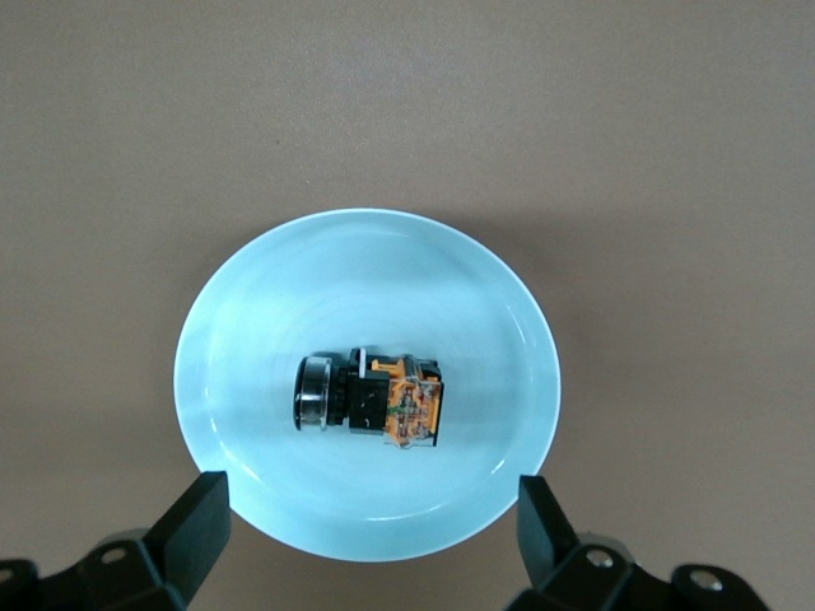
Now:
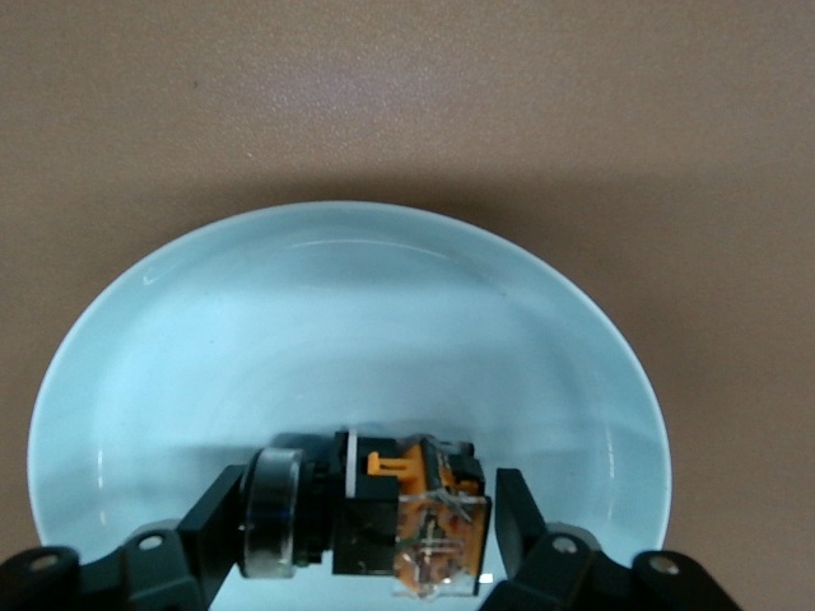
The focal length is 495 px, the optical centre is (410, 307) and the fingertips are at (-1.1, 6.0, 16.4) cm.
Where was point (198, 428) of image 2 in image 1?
[269, 349]
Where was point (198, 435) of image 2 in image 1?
[269, 354]
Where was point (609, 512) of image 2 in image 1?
[528, 413]
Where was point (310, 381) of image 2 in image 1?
[339, 320]
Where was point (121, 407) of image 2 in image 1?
[224, 337]
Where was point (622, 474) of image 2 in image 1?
[534, 389]
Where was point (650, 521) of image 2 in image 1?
[550, 416]
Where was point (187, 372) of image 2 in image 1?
[265, 314]
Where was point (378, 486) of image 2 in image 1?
[378, 374]
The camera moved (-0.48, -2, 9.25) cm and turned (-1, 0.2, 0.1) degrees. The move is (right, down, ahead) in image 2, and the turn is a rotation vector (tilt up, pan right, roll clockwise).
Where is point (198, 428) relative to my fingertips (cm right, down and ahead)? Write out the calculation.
Match in image 1: (269, 349)
Lens distortion: small
Without the rotation = (269, 349) rotated by (1, -0.2, -0.1) degrees = (267, 341)
Disparity in y = 341 - 428 = -87 px
Pixels from centre = 341 - 307 = 34 px
Depth = (focal length * move down - pixels from centre * move ahead) / disparity = (495 * (-2) - 34 * 9.25) / (-87) = (-990 - 314.5) / (-87) = -1304.5 / (-87) = 15.0 cm
Right of the camera = (x - centre x) * depth / focal length = (198 - 410) * 15.0 / 495 = -6.4 cm
Down from the camera = (y - centre y) * depth / focal length = (428 - 307) * 15.0 / 495 = 3.7 cm
Offset = (right, down, depth) - fingertips = (-6.4, 3.7, 15.0) - (-1.1, 6.0, 16.4) = (-5.3, -2.3, -1.4) cm
Between the fingers? no
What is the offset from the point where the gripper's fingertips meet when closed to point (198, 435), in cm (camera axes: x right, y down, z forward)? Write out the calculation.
Match in image 1: (269, 354)
Lens distortion: small
Without the rotation = (269, 354) rotated by (1, -0.2, -0.1) degrees = (267, 346)
Disparity in y = 346 - 435 = -89 px
Pixels from centre = 346 - 307 = 39 px
Depth = (focal length * move down - pixels from centre * move ahead) / disparity = (495 * (-2) - 39 * 9.25) / (-89) = (-990 - 360.75) / (-89) = -1350.75 / (-89) = 15.2 cm
Right of the camera = (x - centre x) * depth / focal length = (198 - 410) * 15.2 / 495 = -6.5 cm
Down from the camera = (y - centre y) * depth / focal length = (435 - 307) * 15.2 / 495 = 3.9 cm
Offset = (right, down, depth) - fingertips = (-6.5, 3.9, 15.2) - (-1.1, 6.0, 16.4) = (-5.4, -2.1, -1.2) cm
Between the fingers? no
